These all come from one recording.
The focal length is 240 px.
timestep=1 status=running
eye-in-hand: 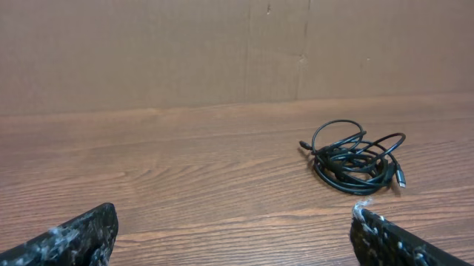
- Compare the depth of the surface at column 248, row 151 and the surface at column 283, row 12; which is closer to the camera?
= surface at column 248, row 151
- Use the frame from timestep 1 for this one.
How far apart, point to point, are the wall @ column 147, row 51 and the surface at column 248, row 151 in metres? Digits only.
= 0.327
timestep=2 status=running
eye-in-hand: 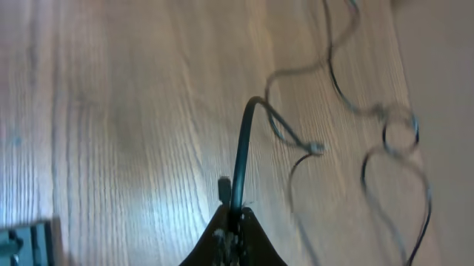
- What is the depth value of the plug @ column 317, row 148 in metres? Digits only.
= 0.472
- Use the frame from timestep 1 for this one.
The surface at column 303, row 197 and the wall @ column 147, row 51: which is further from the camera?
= wall @ column 147, row 51
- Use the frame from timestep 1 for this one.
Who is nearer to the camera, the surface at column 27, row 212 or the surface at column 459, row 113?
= surface at column 27, row 212
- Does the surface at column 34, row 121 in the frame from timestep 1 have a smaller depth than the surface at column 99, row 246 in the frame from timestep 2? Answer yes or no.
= No
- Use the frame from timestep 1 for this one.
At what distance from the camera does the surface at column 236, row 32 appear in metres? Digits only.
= 0.558
